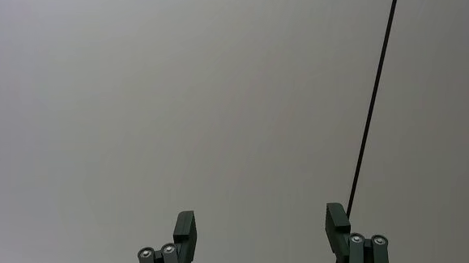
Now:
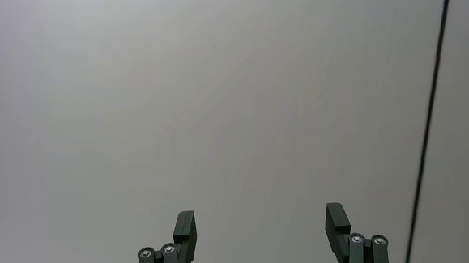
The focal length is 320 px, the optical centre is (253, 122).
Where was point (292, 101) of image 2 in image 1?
[255, 57]
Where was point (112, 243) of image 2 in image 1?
[66, 197]
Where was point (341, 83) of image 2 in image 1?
[302, 42]
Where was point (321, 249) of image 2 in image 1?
[275, 198]
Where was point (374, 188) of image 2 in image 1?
[326, 142]
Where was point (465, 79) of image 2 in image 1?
[411, 44]
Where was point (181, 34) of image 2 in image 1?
out of view
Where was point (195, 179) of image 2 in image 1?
[155, 132]
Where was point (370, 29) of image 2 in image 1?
out of view
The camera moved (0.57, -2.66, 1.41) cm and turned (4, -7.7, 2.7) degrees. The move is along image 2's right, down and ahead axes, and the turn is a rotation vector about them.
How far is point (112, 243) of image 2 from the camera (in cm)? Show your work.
In image 1: (66, 197)
Lens distortion: small
Without the rotation = (66, 197) rotated by (-4, 7.7, -2.7) degrees = (121, 223)
Parallax in y = 223 - 243 = -20 px
Pixels from centre = 223 - 122 = 101 px
Depth = (focal length * move down - pixels from centre * move ahead) / parallax = (320 * (-2.66) - 101 * 1.41) / (-20) = (-851.2 - 142.41) / (-20) = -993.61 / (-20) = 49.7 cm
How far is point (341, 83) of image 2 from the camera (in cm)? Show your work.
In image 1: (302, 42)
Lens distortion: small
Without the rotation = (302, 42) rotated by (-4, 7.7, -2.7) degrees = (343, 60)
Parallax in y = 60 - 83 = -23 px
Pixels from centre = 60 - 122 = -62 px
Depth = (focal length * move down - pixels from centre * move ahead) / parallax = (320 * (-2.66) - (-62) * 1.41) / (-23) = (-851.2 - (-87.42)) / (-23) = -763.78 / (-23) = 33.2 cm
